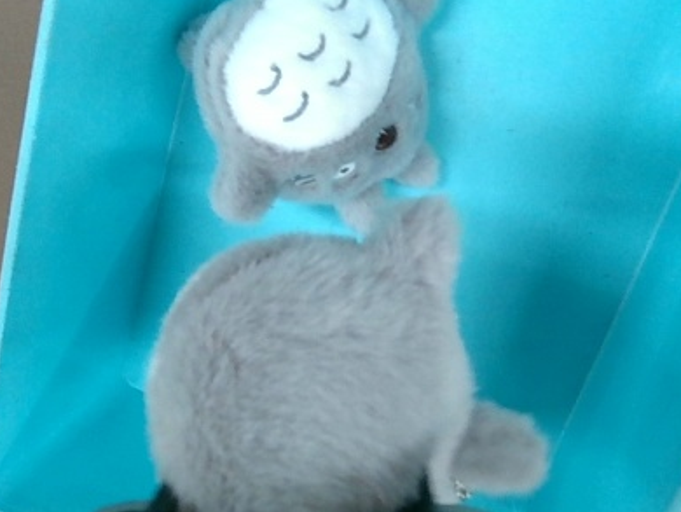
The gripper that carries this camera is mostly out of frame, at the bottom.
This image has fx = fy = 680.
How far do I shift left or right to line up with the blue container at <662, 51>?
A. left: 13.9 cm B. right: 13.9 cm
B. right: 13.9 cm

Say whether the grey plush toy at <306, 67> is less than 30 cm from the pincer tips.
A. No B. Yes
B. Yes

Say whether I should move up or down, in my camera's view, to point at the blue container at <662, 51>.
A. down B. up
B. up

